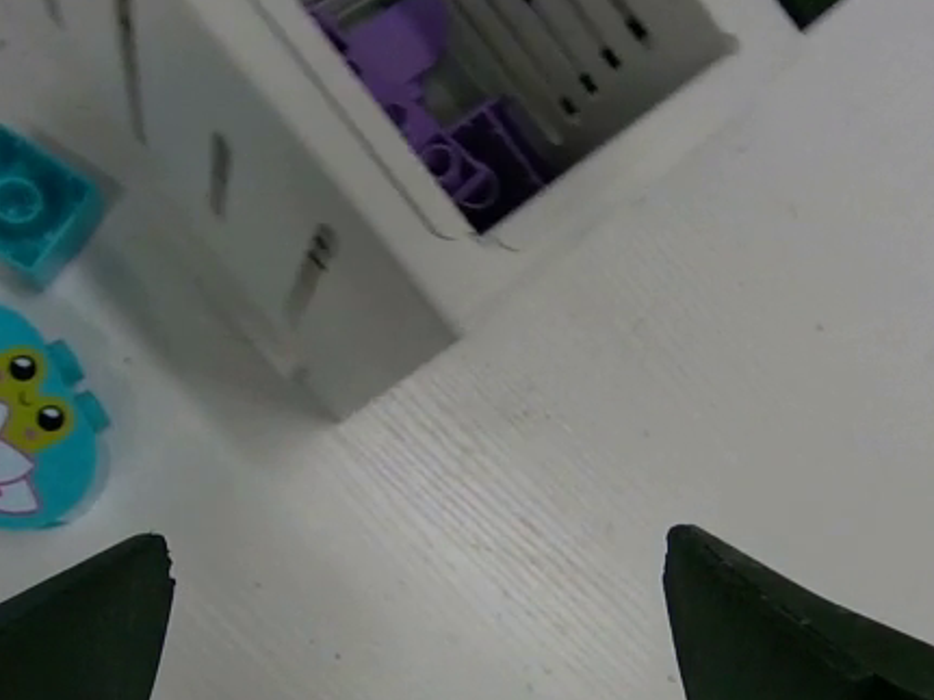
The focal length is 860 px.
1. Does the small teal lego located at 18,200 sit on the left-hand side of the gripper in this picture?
yes
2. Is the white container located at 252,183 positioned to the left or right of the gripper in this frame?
left
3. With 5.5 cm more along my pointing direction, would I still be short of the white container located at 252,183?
yes
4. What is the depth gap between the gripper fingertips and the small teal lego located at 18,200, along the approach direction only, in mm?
125 mm
